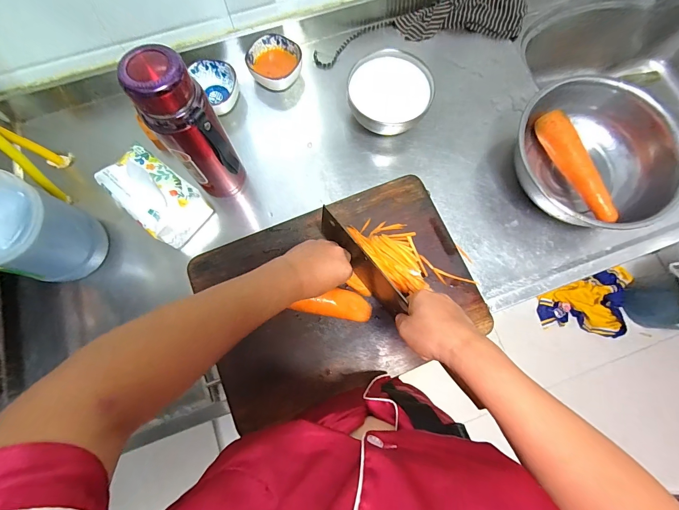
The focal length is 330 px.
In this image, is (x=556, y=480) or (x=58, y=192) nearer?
(x=556, y=480)

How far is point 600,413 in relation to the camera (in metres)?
1.395

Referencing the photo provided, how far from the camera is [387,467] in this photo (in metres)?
0.228

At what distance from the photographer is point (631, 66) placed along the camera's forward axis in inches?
34.54

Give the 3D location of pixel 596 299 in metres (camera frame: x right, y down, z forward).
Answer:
(1.074, 0.186, 1.368)

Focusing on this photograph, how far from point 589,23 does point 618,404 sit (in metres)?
1.468

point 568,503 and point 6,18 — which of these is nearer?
point 568,503

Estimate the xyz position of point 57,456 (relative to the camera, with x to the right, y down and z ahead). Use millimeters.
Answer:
(-161, 114, 186)

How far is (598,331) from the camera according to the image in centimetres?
138.1

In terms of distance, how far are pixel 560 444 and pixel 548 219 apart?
41.9 centimetres

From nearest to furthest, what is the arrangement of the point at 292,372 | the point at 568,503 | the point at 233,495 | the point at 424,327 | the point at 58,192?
the point at 233,495
the point at 568,503
the point at 424,327
the point at 292,372
the point at 58,192

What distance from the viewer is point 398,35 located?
25.58 inches

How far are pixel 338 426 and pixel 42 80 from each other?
0.707 meters

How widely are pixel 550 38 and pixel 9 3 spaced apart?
3.321ft

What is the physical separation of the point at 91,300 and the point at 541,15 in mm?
1092

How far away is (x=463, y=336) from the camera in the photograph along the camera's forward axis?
0.316m

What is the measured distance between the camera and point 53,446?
19.0 cm

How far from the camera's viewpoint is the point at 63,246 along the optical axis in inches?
18.13

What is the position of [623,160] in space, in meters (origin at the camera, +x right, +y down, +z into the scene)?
(0.493, -0.163, 0.566)

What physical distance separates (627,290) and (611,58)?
100.5 cm

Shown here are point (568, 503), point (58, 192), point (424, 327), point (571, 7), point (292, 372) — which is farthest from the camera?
point (571, 7)

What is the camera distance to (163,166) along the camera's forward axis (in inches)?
19.94

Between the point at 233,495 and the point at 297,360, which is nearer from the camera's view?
the point at 233,495
